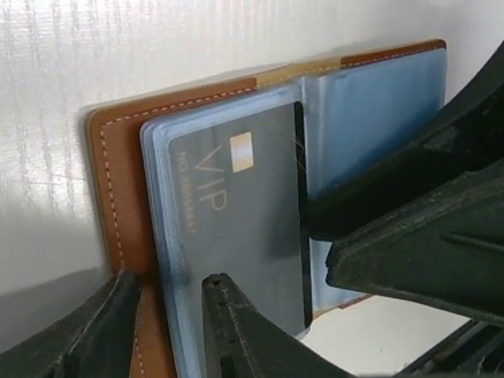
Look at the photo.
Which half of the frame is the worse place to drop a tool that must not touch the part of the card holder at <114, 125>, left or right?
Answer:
left
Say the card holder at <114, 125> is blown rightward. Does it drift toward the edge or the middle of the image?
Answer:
the middle
